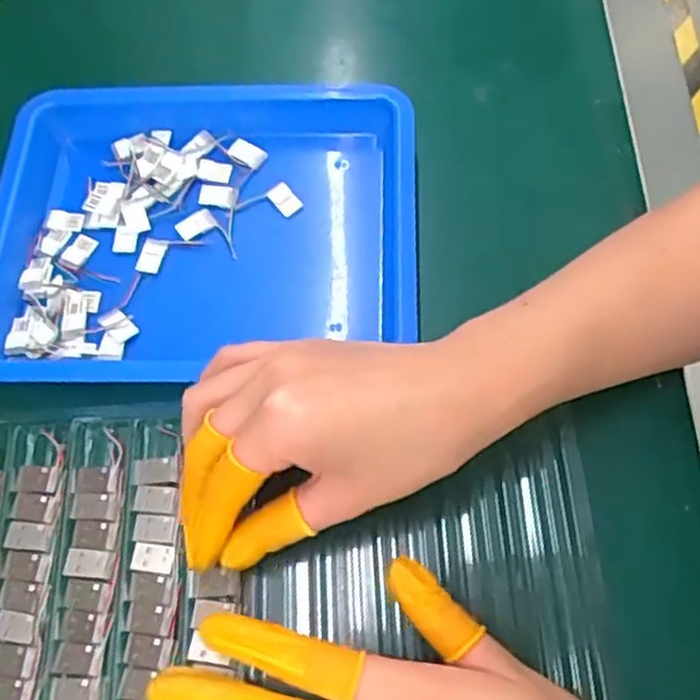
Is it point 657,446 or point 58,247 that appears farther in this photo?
point 58,247

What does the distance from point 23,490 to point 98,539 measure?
0.145 ft

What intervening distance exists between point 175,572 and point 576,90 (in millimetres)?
335

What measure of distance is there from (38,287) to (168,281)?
0.214ft

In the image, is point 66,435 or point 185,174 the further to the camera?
point 185,174

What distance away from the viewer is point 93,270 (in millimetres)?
377

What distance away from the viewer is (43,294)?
1.208 feet

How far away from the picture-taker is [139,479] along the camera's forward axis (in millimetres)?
332

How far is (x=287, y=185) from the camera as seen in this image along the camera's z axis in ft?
1.275

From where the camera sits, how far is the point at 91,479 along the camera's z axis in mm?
330

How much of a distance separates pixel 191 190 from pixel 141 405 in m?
0.123

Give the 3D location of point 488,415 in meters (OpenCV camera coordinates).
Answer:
(0.053, 0.025, 0.274)

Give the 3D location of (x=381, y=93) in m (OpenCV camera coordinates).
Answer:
(0.017, -0.138, 0.386)

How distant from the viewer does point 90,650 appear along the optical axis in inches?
11.88

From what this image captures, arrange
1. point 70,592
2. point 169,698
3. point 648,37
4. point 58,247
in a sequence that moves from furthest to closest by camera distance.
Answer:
point 648,37 > point 58,247 > point 70,592 > point 169,698

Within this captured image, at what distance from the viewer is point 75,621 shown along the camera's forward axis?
307 mm

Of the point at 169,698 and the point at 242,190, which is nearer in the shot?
the point at 169,698

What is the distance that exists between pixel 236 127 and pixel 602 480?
10.52 inches

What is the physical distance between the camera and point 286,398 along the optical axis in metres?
0.255

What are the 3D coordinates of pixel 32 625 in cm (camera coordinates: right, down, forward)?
(-13.4, 11.6, 30.8)

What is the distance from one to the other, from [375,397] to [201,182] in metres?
0.193

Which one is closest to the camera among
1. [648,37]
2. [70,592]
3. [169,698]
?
[169,698]

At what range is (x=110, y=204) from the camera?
388 millimetres
